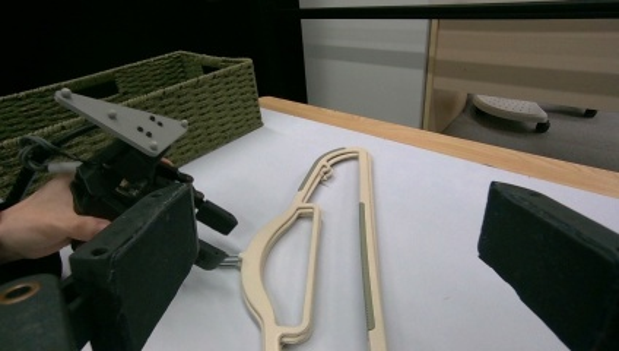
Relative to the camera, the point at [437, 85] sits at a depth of 5 feet.
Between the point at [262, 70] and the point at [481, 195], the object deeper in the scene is the point at [262, 70].
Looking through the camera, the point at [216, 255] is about 1 foot away.
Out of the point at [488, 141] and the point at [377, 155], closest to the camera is the point at [377, 155].
